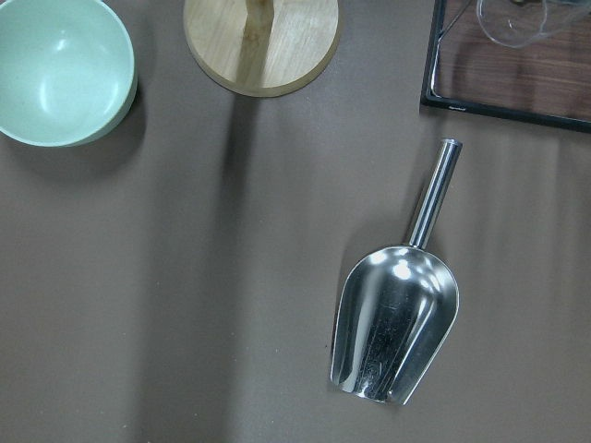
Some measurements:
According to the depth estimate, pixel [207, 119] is 0.404 meters from the camera.
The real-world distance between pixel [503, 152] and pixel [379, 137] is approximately 0.119 meters.
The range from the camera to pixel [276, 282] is 0.397 meters.
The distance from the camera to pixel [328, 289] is 0.398 meters.
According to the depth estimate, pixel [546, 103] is 0.405 meters from the camera.
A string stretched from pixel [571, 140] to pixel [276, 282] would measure 0.314 meters.
